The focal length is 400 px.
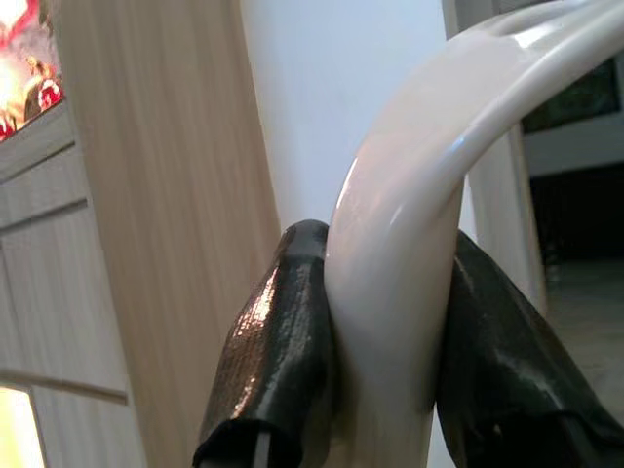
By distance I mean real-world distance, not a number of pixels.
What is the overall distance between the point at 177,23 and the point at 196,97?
148mm

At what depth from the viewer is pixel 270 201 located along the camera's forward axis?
0.930m

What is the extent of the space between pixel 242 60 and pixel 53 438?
933 millimetres

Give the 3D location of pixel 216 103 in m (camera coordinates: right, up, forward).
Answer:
(-0.215, 0.254, 0.831)

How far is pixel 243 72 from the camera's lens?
2.988 feet

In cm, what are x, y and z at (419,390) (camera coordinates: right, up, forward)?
(1.7, -2.8, 6.6)

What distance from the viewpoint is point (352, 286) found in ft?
0.199

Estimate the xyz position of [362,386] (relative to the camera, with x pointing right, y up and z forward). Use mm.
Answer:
(7, -27, 65)

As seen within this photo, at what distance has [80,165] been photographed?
0.609m

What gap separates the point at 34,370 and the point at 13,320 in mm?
121

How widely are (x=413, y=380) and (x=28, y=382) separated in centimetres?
107.8

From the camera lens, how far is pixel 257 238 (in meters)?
0.879

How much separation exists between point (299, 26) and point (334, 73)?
0.139 meters

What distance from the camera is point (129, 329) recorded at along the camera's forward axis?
0.630 m

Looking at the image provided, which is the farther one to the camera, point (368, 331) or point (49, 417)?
point (49, 417)

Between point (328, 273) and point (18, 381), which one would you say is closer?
point (328, 273)

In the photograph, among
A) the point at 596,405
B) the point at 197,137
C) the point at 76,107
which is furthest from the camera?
the point at 197,137

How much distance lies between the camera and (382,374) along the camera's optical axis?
6.4 centimetres

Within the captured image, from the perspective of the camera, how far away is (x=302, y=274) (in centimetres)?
6.5

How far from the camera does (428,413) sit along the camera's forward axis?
7.0 centimetres

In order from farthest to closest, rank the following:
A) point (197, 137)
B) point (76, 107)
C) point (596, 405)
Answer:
point (197, 137) → point (76, 107) → point (596, 405)

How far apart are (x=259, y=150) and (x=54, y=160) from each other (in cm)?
41.4
